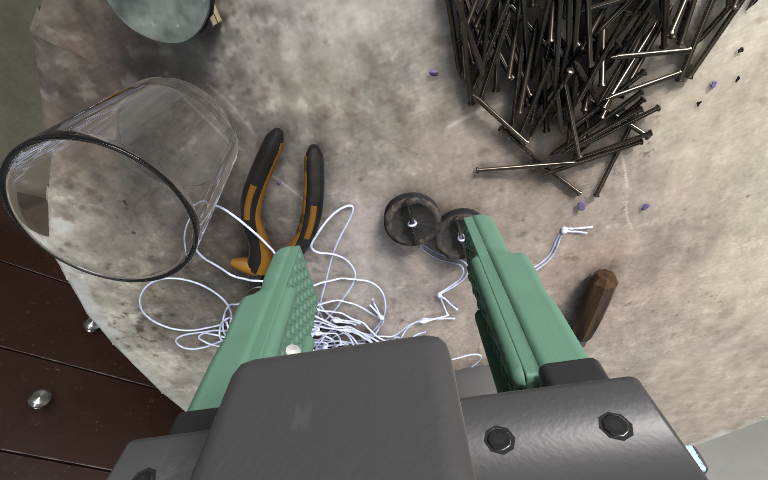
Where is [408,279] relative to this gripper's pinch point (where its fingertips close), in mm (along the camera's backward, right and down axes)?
(-175, 20, 25)

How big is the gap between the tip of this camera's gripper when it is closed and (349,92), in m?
0.12

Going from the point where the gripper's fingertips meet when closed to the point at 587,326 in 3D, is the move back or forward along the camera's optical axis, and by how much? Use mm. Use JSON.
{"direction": "forward", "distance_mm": 190}

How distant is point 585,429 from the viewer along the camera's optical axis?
2.41 inches

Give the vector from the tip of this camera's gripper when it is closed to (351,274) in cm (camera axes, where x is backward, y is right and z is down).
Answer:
(-17.0, -2.8, 2.0)

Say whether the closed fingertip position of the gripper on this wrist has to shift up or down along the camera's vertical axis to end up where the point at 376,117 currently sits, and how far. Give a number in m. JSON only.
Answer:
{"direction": "up", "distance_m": 0.084}

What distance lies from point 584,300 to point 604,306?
0.051 ft

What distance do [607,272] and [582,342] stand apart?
0.08 meters

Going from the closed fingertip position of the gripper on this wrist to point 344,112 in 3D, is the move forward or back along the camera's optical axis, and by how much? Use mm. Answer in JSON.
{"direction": "forward", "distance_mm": 84}

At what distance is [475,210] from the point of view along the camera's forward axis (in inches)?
11.44

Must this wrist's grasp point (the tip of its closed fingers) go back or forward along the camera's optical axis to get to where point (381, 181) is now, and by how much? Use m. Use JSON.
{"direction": "forward", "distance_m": 0.115}

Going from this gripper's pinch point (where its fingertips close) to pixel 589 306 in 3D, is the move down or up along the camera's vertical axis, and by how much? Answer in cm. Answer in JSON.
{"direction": "down", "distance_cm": 4.8}

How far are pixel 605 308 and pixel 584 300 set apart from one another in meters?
0.02

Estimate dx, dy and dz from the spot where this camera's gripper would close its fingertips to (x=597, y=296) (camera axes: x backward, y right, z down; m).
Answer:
(-0.167, 0.175, 0.038)

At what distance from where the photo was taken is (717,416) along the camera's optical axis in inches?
19.64

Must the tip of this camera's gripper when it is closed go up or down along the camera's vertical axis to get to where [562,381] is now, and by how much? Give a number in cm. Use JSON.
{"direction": "down", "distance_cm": 2.0}

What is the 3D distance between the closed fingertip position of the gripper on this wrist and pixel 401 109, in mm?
122

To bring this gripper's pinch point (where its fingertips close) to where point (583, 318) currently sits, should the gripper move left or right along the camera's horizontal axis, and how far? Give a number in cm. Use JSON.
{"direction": "right", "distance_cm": 17.4}

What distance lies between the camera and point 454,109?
24.3cm

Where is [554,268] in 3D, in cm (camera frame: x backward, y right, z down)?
(-33.0, 14.2, 2.4)
